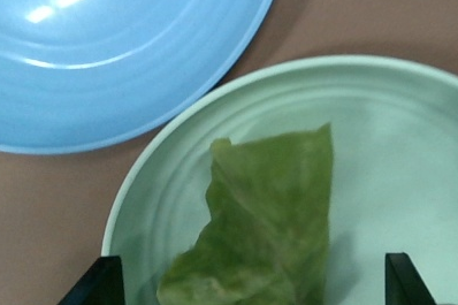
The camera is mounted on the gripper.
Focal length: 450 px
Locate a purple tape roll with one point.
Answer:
No purple tape roll in view, so I can't say.
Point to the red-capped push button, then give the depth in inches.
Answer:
I can't spot any red-capped push button.
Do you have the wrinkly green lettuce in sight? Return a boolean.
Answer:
true
